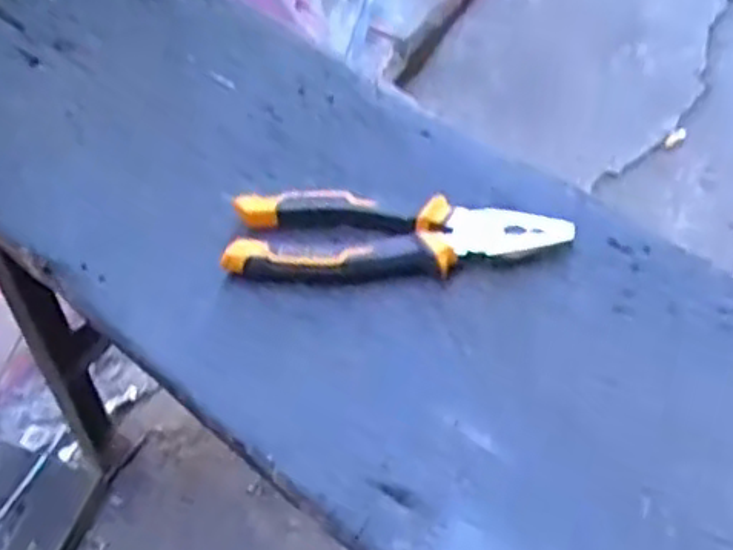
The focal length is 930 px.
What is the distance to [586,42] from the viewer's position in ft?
3.87

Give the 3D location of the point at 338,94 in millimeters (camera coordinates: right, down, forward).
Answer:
(-19, -122, 621)

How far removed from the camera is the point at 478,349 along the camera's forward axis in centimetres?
51.4

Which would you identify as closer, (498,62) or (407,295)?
(407,295)

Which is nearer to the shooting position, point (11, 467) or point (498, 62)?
point (11, 467)

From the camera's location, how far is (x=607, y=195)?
1.05m

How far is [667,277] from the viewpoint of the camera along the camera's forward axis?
525mm

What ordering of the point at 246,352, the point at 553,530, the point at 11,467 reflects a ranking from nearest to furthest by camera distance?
the point at 553,530
the point at 246,352
the point at 11,467

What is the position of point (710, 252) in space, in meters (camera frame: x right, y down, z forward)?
(0.369, -0.024, 0.991)

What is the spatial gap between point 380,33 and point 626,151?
0.34 m

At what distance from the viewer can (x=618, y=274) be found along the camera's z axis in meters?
0.53

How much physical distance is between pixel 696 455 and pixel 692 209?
615 millimetres

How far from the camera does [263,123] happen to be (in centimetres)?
61.2

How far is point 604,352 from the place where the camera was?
50.5 cm

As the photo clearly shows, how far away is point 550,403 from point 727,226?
0.61m

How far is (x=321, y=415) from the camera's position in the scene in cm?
49.8

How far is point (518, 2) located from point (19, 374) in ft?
2.53

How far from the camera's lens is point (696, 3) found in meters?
1.19

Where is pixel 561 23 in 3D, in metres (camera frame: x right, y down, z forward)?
(0.254, -0.327, 1.195)

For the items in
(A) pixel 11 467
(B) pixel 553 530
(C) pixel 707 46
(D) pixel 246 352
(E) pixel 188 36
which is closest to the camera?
(B) pixel 553 530

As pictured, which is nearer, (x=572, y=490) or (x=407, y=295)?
(x=572, y=490)

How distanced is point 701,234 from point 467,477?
0.64 meters

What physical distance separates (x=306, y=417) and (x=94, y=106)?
272 mm
